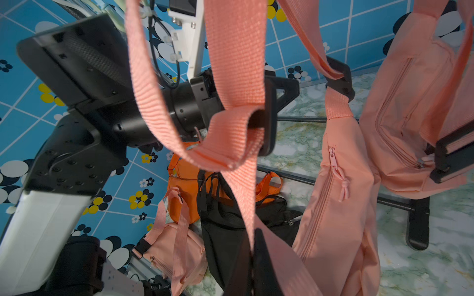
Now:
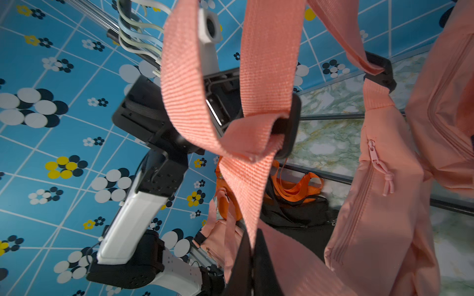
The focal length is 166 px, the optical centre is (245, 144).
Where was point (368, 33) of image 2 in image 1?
[329, 47]
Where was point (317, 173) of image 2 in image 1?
[278, 173]
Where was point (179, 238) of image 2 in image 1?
[115, 247]
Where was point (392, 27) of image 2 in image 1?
[349, 45]
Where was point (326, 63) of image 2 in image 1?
[292, 68]
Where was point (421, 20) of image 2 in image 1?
[371, 44]
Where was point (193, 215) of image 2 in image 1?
[136, 219]
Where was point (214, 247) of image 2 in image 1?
[160, 255]
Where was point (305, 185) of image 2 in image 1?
[266, 185]
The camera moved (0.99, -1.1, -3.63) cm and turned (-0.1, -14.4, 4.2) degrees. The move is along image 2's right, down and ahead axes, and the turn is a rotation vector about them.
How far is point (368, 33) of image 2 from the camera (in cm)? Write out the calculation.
Same point in image 1: (329, 47)
Lens distortion: small, but non-square pixels can throw off triangulation
Depth by eye ≈ 47.6 cm
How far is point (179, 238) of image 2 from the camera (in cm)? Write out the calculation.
Same point in image 1: (115, 247)
Lens distortion: small, but non-square pixels can throw off triangulation
Depth by eye ≈ 83.6 cm
